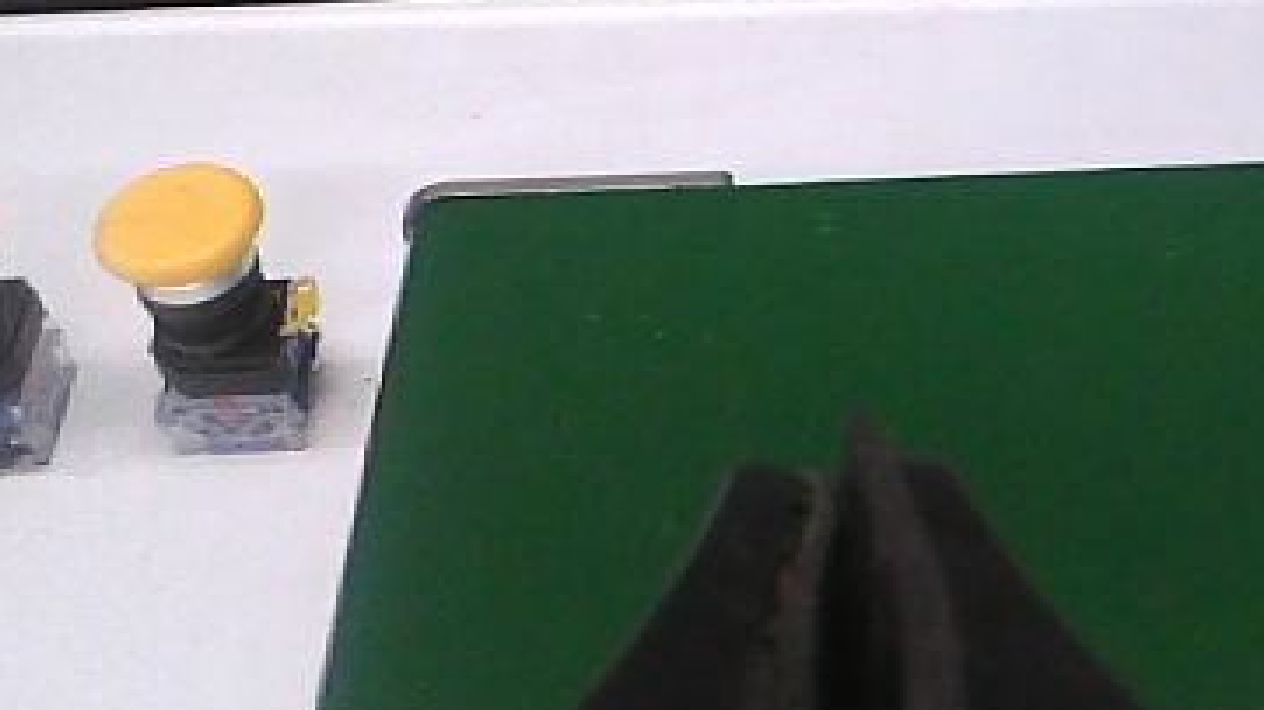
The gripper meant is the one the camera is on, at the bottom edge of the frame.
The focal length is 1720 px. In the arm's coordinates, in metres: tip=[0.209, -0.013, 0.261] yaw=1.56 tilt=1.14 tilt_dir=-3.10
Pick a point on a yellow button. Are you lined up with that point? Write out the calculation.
Yellow button: at (180, 225)
Spot straight below the gripper: below the image
Error right in the image ≈ -0.164 m
Error up in the image ≈ 0.217 m
Image right, in the arm's axes = (cos(yaw), sin(yaw)) = (cos(1.56), sin(1.56)) = (0.011, 1.000)
Image up, in the arm's axes = (-sin(yaw), cos(yaw)) = (-1.000, 0.011)
Move = error right × image right + error up × image up = -0.164 × (0.011, 1.000) + 0.217 × (-1.000, 0.011) = (-0.219, -0.162) m
Target = tip + move = (0.209, -0.013) + (-0.219, -0.162) = (-0.010, -0.175) m
Distance to move = √((-0.219)² + (-0.162)²) = 0.272 m
Lined up (within 0.02 m)? 0.272 ≥ 0.02, so no
